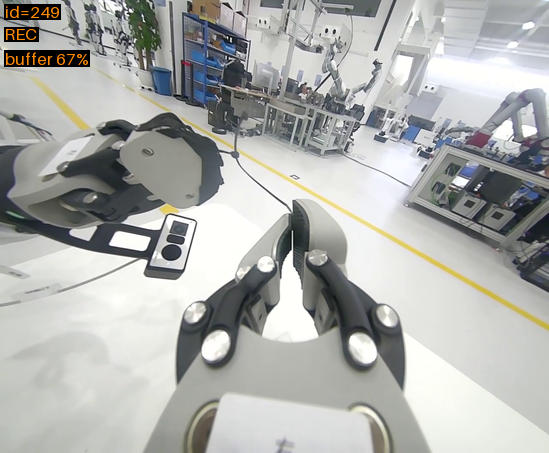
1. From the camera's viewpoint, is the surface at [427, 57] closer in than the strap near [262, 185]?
No.
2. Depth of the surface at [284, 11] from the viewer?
Approximately 3.29 m.
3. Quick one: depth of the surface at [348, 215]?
Approximately 2.18 m.
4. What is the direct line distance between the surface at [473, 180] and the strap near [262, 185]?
Approximately 2.90 m.
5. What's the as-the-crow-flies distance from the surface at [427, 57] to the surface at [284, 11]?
Approximately 3.88 m.
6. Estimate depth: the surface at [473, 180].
Approximately 2.66 m.
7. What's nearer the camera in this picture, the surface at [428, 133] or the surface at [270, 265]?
The surface at [270, 265].
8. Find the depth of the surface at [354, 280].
Approximately 1.42 m.
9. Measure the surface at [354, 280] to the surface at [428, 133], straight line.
Approximately 6.22 m.
